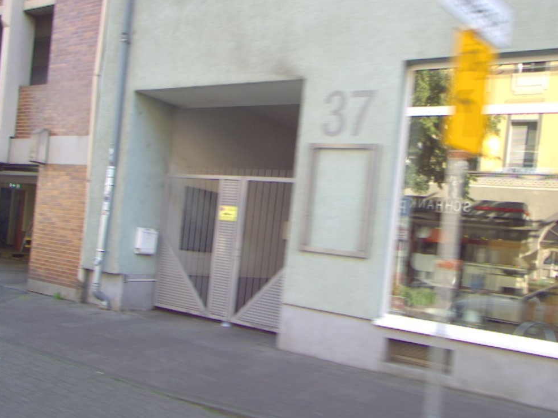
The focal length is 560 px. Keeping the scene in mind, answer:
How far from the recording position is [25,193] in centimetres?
1990

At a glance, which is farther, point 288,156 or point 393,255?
point 288,156

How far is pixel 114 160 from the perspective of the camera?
8.52m

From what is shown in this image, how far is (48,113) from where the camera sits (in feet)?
32.6

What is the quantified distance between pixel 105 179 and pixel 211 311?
256cm

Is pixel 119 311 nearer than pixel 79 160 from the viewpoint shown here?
Yes

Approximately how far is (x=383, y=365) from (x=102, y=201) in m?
5.07

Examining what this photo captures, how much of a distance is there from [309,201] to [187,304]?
3.04m

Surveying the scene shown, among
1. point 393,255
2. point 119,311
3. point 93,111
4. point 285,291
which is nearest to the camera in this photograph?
point 393,255

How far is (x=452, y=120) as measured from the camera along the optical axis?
299cm

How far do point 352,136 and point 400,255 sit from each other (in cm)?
143

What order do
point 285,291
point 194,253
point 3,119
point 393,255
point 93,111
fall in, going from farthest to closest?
point 3,119 → point 194,253 → point 93,111 → point 285,291 → point 393,255

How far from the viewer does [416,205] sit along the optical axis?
802 cm

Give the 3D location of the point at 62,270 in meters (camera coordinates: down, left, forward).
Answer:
(0.98, 3.56, 9.35)

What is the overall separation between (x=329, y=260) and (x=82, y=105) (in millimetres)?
5311

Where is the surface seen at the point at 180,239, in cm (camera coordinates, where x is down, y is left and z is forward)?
(48, 155, 897)

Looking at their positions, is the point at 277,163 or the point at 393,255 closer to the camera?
the point at 393,255

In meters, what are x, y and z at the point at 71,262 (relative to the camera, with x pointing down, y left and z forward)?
(0.85, 3.37, 9.24)

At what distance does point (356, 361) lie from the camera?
6.08 m

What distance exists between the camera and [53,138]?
9.80m

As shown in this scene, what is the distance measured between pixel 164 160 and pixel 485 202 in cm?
625

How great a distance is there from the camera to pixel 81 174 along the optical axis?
9.26m

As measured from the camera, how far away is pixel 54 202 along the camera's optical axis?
964cm
